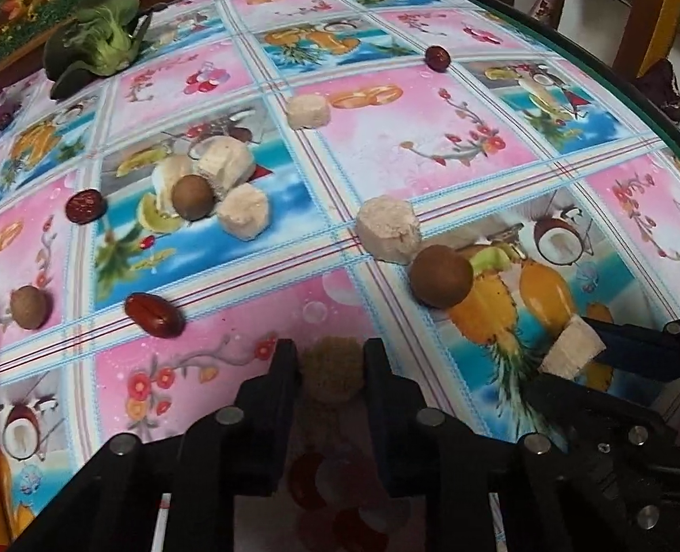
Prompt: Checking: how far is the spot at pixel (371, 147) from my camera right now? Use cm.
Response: Close to 19.3 cm.

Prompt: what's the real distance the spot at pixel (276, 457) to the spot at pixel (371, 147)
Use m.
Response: 0.170 m

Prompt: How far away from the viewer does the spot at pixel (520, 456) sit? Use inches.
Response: Maybe 2.6 in.

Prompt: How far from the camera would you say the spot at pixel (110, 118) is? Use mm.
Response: The spot at pixel (110, 118) sits about 230 mm away.

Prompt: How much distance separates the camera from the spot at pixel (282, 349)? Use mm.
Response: Its depth is about 112 mm.

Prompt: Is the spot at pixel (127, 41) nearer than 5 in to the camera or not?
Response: No.

